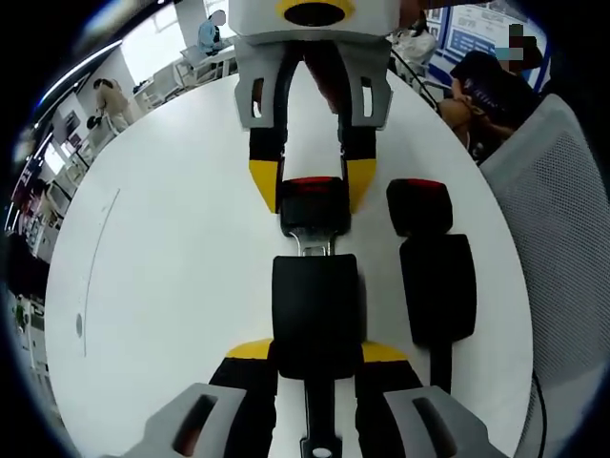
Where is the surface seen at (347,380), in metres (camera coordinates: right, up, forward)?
(0.024, -0.100, 0.123)

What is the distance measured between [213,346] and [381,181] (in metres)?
0.22

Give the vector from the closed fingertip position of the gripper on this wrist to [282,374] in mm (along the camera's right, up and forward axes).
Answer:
(-22, -18, -16)

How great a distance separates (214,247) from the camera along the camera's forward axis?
0.17 meters

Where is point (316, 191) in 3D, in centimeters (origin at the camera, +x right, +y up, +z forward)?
(0.1, 4.1, 15.6)

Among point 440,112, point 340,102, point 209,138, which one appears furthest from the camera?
point 440,112

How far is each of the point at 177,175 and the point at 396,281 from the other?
291 millimetres

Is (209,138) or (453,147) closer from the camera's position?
(453,147)

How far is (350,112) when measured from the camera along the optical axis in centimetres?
11.4

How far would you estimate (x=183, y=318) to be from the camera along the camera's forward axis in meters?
0.15

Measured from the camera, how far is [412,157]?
0.20m

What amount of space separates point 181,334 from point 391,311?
0.18 metres

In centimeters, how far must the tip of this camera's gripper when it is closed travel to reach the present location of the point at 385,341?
5.5

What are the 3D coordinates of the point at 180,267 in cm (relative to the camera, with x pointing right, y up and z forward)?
(-13.2, -2.4, 16.6)

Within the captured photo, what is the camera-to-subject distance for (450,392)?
106 millimetres

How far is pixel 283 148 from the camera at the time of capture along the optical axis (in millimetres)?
138

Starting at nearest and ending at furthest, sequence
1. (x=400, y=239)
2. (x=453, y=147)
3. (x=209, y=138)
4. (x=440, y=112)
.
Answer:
(x=400, y=239) < (x=453, y=147) < (x=209, y=138) < (x=440, y=112)

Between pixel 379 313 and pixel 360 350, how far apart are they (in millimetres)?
55

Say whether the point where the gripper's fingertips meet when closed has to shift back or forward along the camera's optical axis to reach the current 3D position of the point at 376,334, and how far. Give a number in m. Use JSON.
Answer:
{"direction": "forward", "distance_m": 0.020}

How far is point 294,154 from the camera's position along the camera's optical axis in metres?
0.21

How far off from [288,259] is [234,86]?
0.46m

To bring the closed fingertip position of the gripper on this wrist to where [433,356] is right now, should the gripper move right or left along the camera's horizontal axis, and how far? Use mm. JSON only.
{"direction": "right", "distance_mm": 83}

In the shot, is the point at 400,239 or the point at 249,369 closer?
the point at 249,369

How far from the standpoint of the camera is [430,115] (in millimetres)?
247

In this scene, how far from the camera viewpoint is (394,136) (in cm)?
22.0

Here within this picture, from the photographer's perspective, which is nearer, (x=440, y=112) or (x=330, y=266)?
(x=330, y=266)

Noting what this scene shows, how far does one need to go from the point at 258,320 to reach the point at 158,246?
0.479 feet
